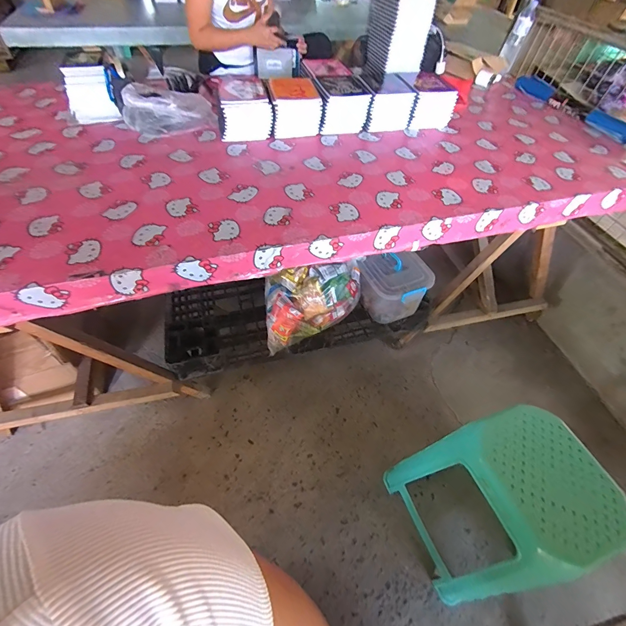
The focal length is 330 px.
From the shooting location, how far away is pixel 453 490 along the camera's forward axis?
130.3 cm

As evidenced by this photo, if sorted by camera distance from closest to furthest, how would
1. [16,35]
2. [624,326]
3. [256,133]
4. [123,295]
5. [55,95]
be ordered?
[123,295] < [256,133] < [55,95] < [624,326] < [16,35]

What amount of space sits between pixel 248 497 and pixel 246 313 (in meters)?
0.698

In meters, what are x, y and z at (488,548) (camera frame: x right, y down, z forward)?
(0.619, 0.830, 1.165)

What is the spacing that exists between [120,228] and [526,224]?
1.160m

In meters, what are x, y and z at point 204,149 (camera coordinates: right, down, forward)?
(-0.356, -0.535, 1.081)

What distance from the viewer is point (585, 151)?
3.936 ft

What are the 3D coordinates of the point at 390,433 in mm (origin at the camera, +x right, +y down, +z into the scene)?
(331, 516, 1410)

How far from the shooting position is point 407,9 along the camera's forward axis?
3.884 feet

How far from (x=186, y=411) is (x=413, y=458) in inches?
36.70

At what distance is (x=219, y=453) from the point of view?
1.327 metres

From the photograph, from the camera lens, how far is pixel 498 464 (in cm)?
76.3

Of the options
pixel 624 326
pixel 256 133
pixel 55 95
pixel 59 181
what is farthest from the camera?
pixel 624 326

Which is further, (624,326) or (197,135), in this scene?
(624,326)

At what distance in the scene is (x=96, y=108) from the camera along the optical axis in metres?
1.245

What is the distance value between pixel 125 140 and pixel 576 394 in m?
2.172

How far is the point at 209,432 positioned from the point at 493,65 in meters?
2.059

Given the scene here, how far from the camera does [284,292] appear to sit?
46.44 inches

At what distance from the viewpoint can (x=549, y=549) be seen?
0.696 m

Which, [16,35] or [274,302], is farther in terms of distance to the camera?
[16,35]

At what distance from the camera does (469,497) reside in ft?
4.227

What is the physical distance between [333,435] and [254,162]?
1.098 metres
